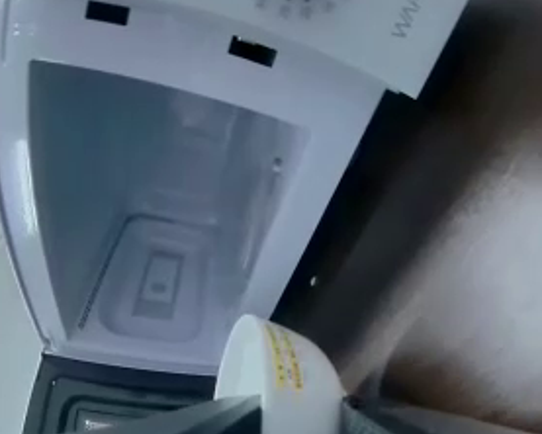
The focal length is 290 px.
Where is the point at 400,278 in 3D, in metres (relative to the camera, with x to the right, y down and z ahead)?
(0.068, 0.032, 0.144)

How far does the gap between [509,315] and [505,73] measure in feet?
0.34

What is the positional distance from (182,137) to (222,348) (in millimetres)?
314

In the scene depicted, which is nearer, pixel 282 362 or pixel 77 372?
pixel 282 362

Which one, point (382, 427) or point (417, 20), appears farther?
point (417, 20)

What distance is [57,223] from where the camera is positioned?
9.04 inches

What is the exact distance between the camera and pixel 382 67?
13.0cm

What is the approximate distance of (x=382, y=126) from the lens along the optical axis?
0.19 metres

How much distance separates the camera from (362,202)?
0.20 meters

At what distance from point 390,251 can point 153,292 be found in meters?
0.36

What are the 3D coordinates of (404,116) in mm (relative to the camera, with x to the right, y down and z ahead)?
(82, -65, 171)

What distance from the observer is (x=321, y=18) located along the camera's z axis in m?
0.12

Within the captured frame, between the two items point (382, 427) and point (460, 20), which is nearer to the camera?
point (382, 427)

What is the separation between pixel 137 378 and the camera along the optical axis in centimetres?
28.7

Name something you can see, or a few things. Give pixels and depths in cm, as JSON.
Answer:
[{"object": "bowl", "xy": [288, 409], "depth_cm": 9.2}]

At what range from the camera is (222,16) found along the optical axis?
0.12 metres

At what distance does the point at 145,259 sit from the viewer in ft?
1.49

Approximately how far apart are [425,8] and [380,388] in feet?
0.63
